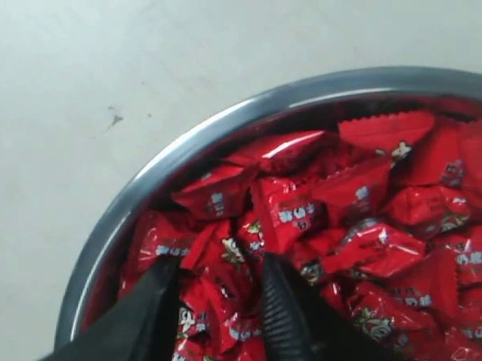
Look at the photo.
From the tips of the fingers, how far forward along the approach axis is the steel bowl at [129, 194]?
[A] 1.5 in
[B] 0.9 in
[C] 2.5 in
B
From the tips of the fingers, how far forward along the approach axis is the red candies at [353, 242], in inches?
0.9 in
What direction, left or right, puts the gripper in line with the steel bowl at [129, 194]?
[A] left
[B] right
A
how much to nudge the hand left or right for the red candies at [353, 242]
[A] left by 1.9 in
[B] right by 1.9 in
B
